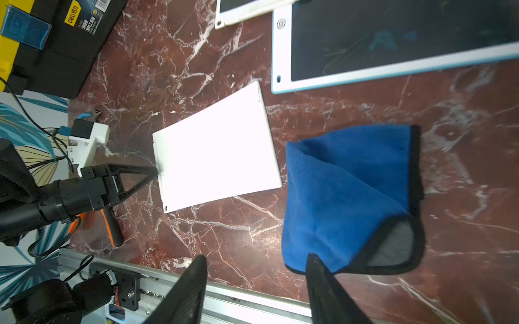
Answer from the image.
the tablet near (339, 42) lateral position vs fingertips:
10 cm right
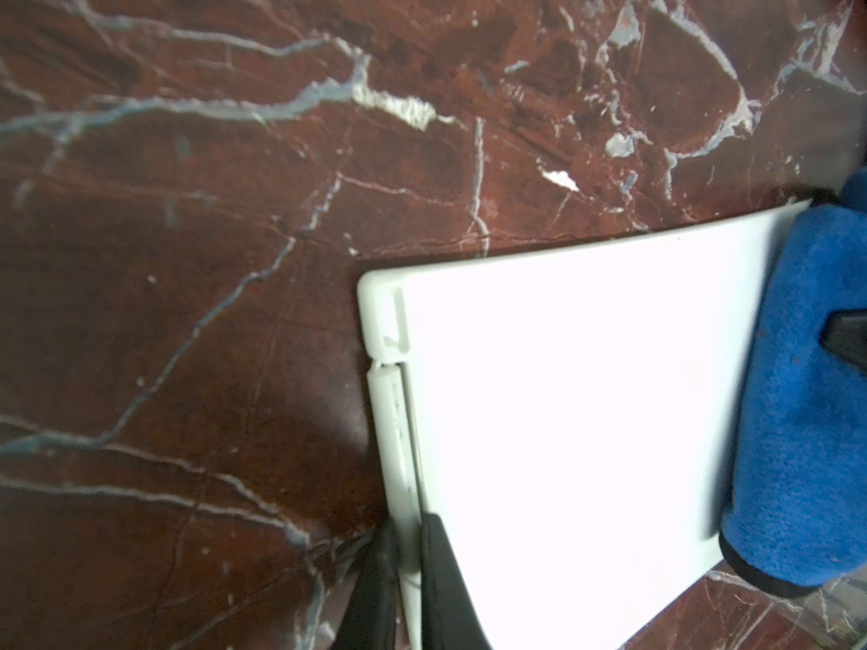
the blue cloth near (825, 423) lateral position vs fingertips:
17 cm right
